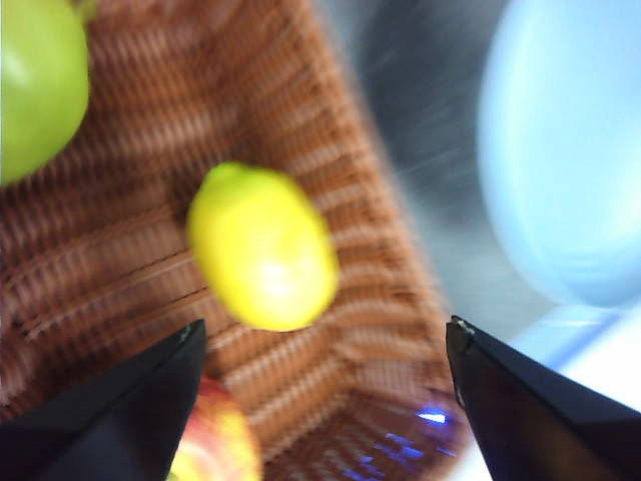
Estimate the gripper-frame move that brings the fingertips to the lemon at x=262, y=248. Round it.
Left by 3 centimetres, up by 1 centimetre, forward by 5 centimetres.
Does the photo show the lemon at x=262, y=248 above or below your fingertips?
The lemon at x=262, y=248 appears above the fingertips in the photo.
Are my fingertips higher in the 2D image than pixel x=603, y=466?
Yes.
